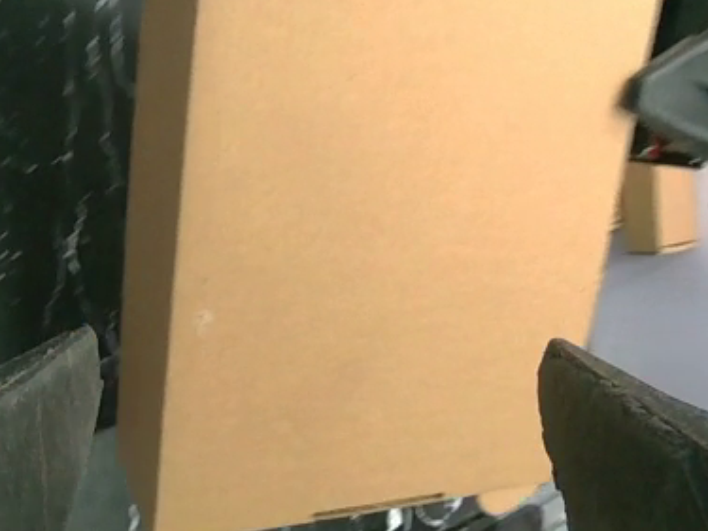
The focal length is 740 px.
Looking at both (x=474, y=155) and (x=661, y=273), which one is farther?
(x=661, y=273)

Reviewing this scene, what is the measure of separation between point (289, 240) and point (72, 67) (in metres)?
0.14

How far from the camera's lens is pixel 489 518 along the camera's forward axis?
0.60 metres

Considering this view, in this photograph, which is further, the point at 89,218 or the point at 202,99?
the point at 89,218

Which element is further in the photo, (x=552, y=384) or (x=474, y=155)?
(x=474, y=155)

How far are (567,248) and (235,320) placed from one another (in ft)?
0.46

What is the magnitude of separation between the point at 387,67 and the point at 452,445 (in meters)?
0.15

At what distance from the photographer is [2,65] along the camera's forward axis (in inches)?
11.36

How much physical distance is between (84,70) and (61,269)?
87 millimetres

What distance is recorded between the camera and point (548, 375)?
0.14 metres

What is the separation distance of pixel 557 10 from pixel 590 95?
1.40 inches

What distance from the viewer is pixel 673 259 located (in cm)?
77.2

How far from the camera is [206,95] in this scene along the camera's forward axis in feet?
0.74

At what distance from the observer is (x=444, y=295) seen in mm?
285

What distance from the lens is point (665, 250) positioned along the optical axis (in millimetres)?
667

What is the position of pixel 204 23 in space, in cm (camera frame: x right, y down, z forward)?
(-4.5, -7.3, 22.2)

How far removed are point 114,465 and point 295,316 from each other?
0.432ft

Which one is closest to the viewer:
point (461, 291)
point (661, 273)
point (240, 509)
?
point (240, 509)

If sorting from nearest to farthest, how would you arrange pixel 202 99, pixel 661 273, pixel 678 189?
pixel 202 99, pixel 678 189, pixel 661 273

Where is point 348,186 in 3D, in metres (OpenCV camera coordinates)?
(-0.002, -0.028, 0.258)

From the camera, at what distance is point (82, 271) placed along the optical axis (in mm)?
316

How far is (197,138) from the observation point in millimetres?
229

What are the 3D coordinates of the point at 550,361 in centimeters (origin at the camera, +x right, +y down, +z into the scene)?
(3.7, 1.8, 14.1)
